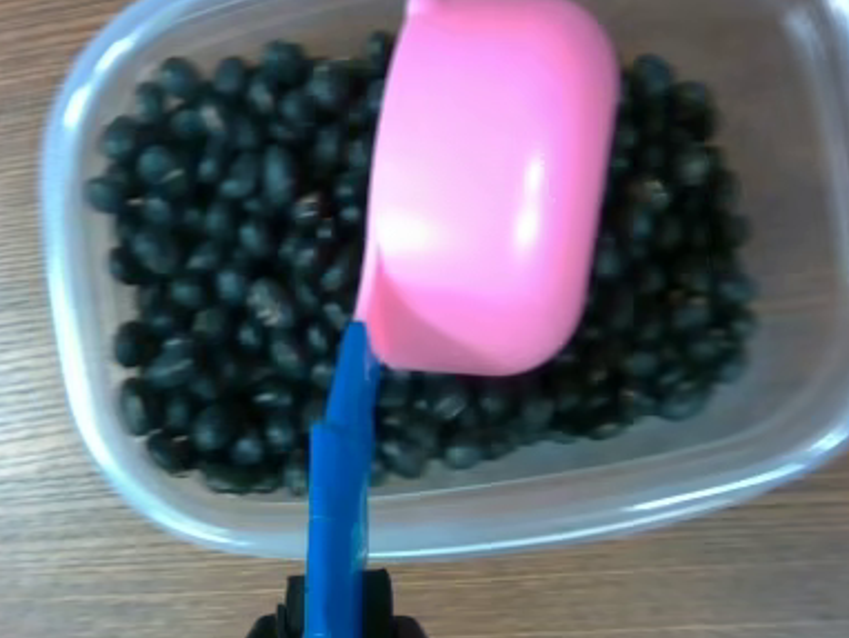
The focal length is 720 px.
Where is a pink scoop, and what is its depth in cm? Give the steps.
Location: (505, 74)
Opposite edges: (375, 165), (601, 200)
Apparent size = √((601 - 375)² + (200 - 165)²) = 229 px
Real size ≈ 3.8 cm
Depth = focal length × real size / apparent size = 720 × 3.8 / 229 = 11.9 cm
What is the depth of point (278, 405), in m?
0.146
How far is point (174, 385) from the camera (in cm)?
14.4
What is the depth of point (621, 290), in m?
0.168
